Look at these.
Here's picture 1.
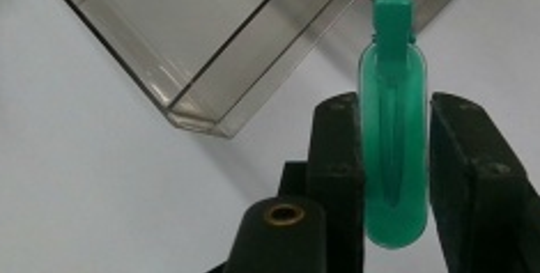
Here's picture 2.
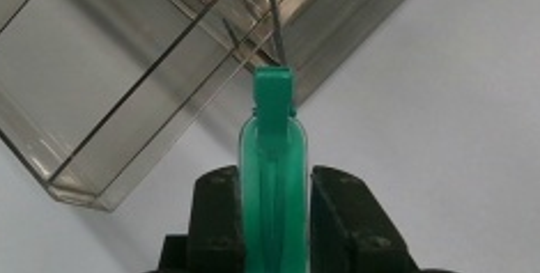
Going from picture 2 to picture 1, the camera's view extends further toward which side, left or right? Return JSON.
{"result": "left"}

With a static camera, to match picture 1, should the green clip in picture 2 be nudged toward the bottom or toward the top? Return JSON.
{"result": "toward the top"}

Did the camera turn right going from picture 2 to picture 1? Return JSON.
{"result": "no"}

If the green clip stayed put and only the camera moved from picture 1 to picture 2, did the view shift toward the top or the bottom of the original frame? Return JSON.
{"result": "the top"}

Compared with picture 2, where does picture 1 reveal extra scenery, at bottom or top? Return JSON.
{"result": "bottom"}

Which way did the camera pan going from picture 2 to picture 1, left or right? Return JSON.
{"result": "left"}

